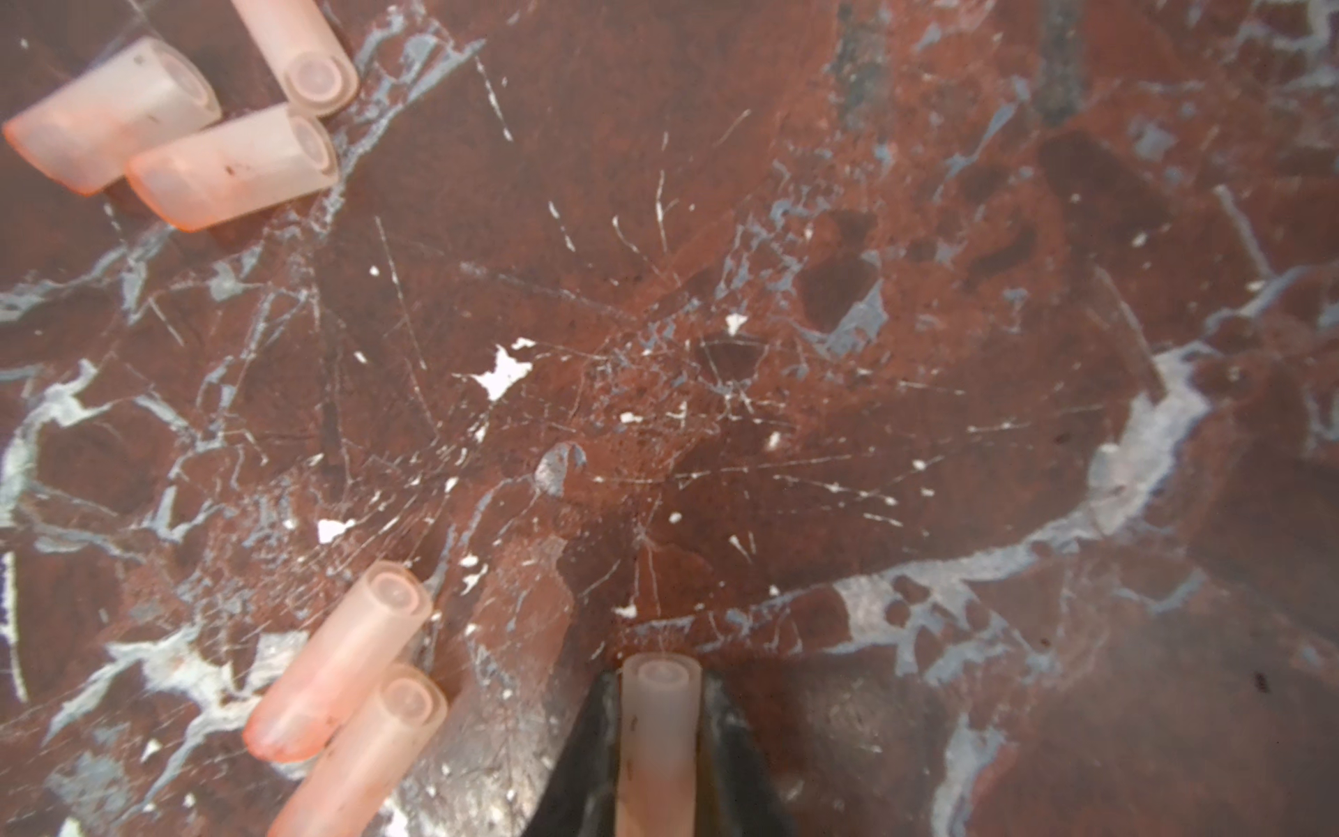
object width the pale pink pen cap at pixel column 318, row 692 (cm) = 1.6
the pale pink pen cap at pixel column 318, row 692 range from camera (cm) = 9.0
